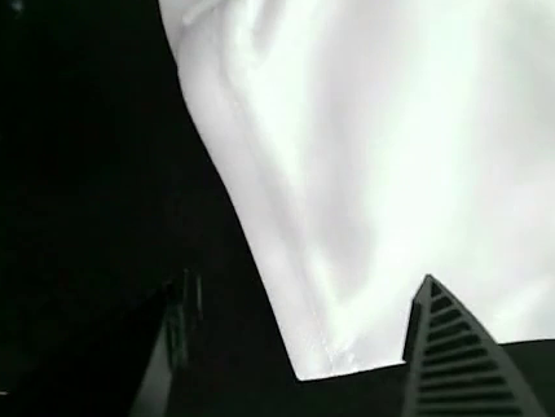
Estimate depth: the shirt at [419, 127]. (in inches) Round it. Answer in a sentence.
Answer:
Measured from the camera, the shirt at [419, 127] is 5 in away.
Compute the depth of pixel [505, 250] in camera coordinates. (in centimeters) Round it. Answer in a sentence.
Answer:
In this image, the depth of pixel [505, 250] is roughly 15 cm.
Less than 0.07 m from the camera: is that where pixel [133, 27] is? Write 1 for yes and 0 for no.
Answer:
0
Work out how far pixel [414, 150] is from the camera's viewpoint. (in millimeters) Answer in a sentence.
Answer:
Looking through the camera, pixel [414, 150] is about 133 mm away.
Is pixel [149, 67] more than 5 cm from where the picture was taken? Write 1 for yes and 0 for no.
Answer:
1
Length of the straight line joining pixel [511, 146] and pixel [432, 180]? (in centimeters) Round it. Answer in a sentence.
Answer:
distance from pixel [511, 146] to pixel [432, 180] is roughly 2 cm
